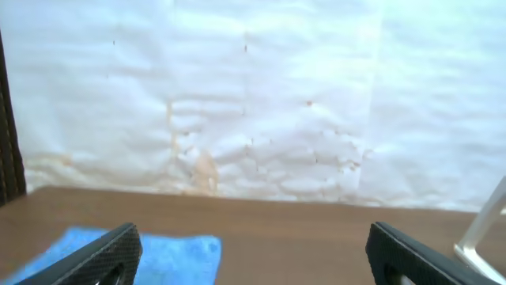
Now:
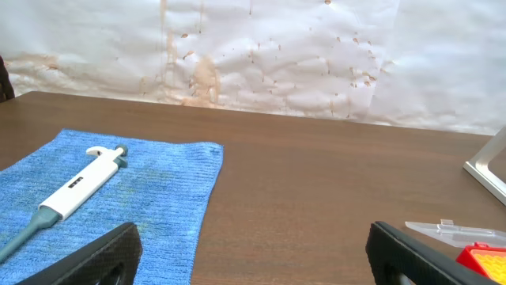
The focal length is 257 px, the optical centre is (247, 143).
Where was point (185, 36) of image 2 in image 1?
[187, 134]
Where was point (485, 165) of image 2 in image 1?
[473, 248]
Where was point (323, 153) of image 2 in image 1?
[317, 241]
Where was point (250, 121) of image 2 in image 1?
[246, 209]
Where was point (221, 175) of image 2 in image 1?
[220, 272]
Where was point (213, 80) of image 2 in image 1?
[211, 171]
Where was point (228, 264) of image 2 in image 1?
out of view
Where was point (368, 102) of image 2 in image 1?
[356, 185]
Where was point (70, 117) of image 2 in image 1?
[77, 212]
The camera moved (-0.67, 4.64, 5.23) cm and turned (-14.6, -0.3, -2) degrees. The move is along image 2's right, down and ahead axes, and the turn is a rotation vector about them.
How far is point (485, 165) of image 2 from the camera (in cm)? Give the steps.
Match in image 1: (473, 248)
Lens distortion: small
With the camera's turn undone = (473, 248) rotated by (14.6, 0.3, 2) degrees = (457, 185)
Shift in x = 457 - 485 = -28 px
Pixels from centre = 457 - 247 = 210 px
Depth = (focal length * move right - pixels from centre * move ahead) / shift = (257 * (-0.67) - 210 * 5.23) / (-28) = (-172.19 - 1098.3) / (-28) = -1270.49 / (-28) = 45.4 cm
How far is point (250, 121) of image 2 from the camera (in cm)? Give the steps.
Match in image 1: (246, 209)
Lens distortion: small
With the camera's turn undone = (246, 209) rotated by (14.6, 0.3, 2) degrees = (246, 142)
Shift in y = 142 - 121 = 21 px
Pixels from centre = 142 - 143 = -1 px
Depth = (focal length * move down - pixels from centre * move ahead) / shift = (257 * 4.64 - (-1) * 5.23) / 21 = (1192.48 - (-5.23)) / 21 = 1197.71 / 21 = 57.0 cm
